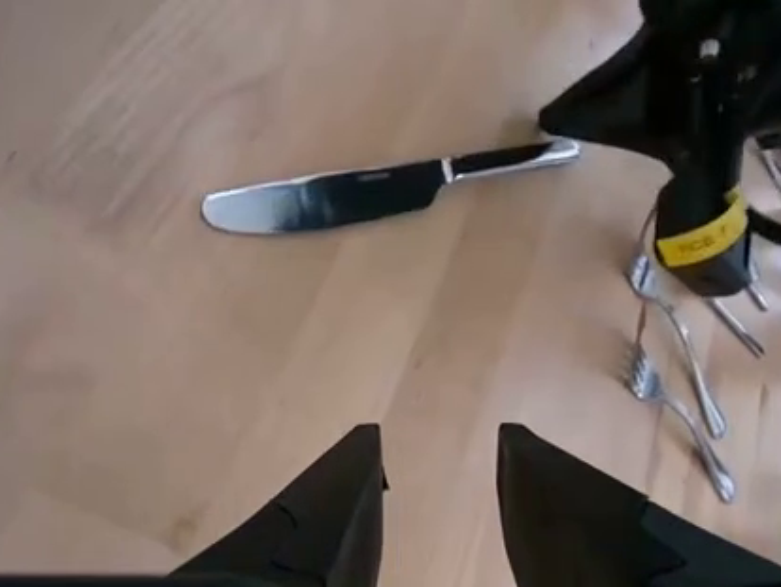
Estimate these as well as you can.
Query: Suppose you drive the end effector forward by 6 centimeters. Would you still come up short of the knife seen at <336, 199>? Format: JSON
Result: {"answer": true}
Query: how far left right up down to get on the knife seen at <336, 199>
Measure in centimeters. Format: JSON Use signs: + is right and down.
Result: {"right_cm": -2.9, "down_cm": -3.0}
